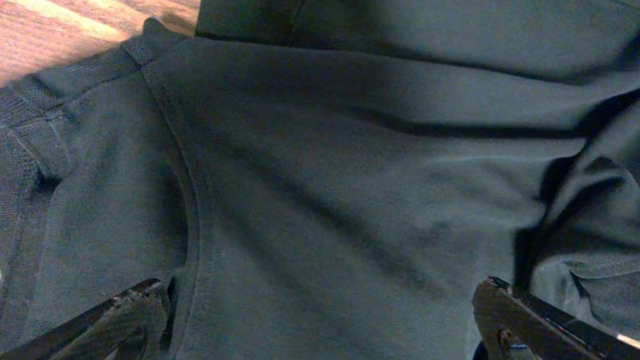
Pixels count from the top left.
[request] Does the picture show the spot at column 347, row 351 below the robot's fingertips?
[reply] Yes.
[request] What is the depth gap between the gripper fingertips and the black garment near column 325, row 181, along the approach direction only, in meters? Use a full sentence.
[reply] In the pointing direction, the distance still to close between the jaws and the black garment near column 325, row 181 is 0.100 meters.
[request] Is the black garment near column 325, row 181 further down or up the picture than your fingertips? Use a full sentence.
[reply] The black garment near column 325, row 181 is further up in the picture.
